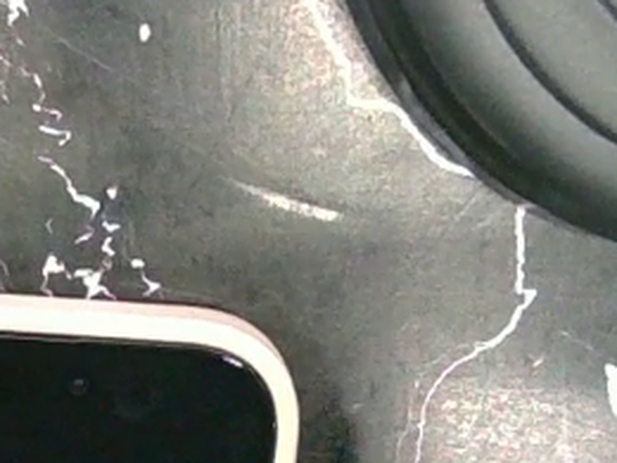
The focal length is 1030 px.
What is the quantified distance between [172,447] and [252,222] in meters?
0.034

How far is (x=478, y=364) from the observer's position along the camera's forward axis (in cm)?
15.6

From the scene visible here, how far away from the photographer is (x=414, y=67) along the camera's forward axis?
13.6 cm

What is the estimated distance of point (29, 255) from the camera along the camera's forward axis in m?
0.144

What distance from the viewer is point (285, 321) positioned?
5.95 inches

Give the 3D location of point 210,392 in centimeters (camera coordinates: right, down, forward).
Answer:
(-1.4, 2.2, 14.3)

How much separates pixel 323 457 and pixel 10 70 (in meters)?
0.072

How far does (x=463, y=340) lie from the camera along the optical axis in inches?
6.11

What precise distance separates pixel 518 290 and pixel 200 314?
0.149 feet

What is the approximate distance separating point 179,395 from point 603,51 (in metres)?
0.068

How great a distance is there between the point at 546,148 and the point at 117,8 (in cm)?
5.8

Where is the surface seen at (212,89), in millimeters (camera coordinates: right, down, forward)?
(-14, -19, 144)

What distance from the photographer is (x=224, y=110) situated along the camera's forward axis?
0.475ft

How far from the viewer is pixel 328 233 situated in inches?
5.90

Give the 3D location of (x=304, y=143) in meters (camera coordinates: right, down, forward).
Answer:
(-0.001, -0.012, 0.147)

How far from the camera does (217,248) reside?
0.148 meters

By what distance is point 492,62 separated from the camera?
0.434ft
